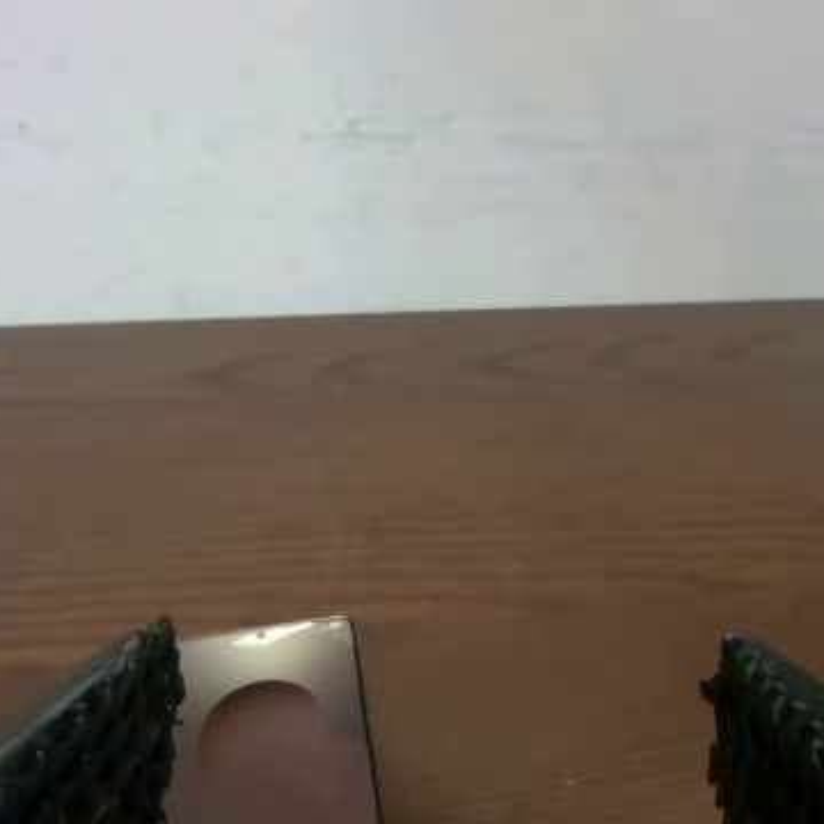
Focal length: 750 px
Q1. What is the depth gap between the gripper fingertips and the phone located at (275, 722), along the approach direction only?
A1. 0.131 m.

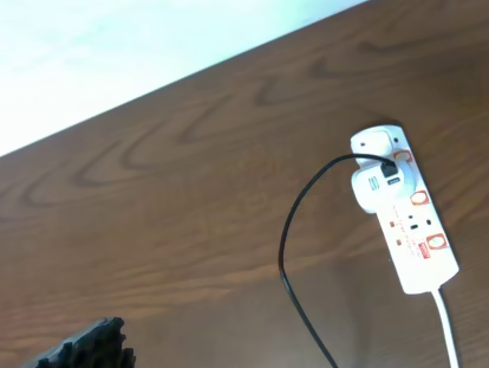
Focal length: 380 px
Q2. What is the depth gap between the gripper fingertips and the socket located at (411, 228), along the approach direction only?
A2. 0.320 m.

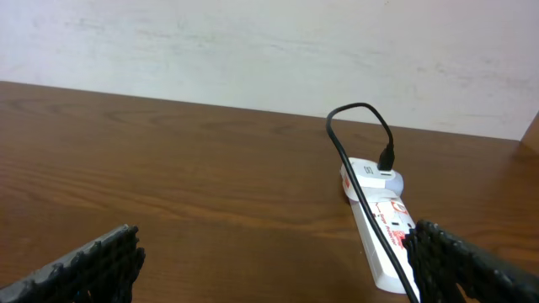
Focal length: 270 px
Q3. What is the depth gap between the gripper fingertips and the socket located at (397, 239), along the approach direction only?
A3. 0.158 m.

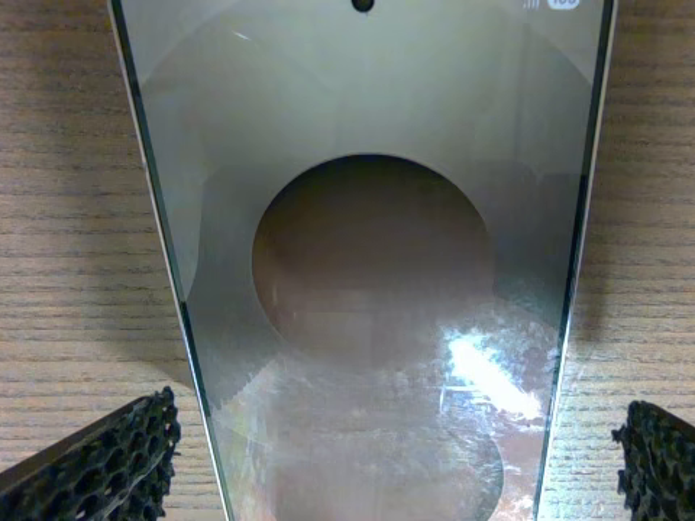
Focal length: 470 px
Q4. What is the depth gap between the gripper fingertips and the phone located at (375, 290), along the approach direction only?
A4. 0.015 m.

